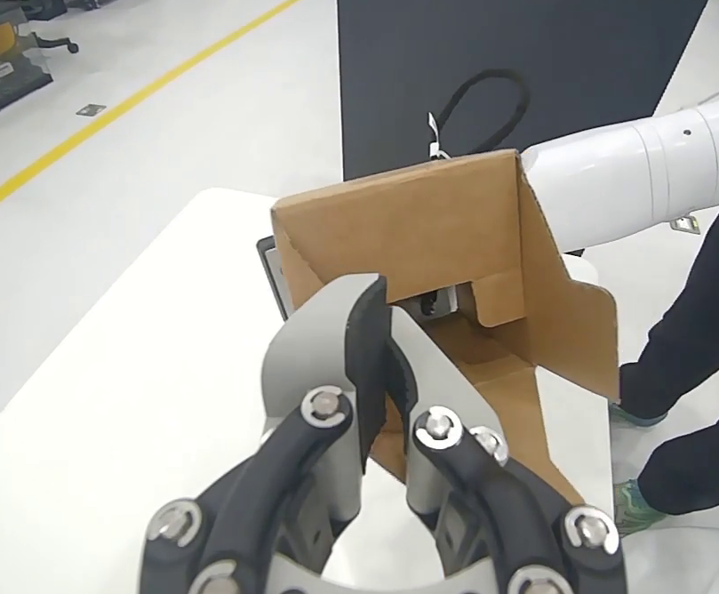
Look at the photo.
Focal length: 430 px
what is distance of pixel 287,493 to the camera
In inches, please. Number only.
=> 3.1
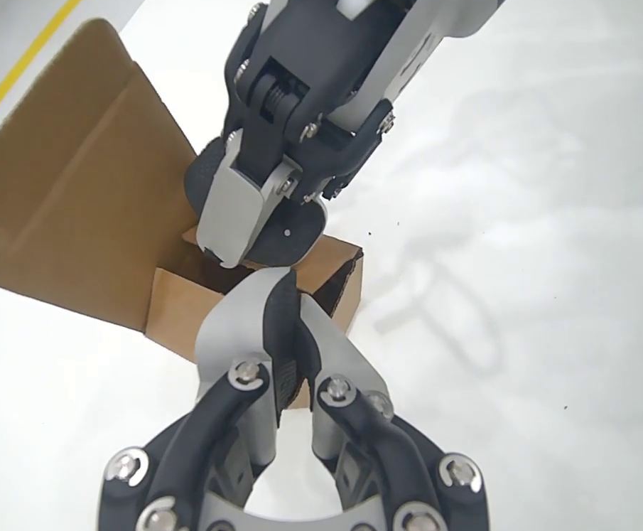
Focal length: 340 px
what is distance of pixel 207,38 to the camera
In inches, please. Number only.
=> 14.0
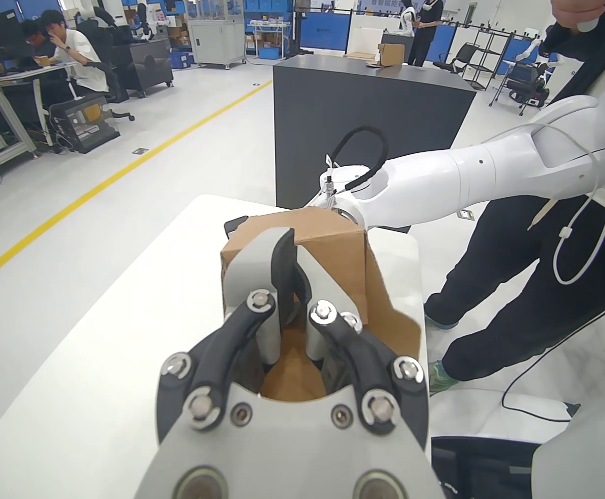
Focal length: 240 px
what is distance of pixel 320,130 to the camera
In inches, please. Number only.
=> 39.0
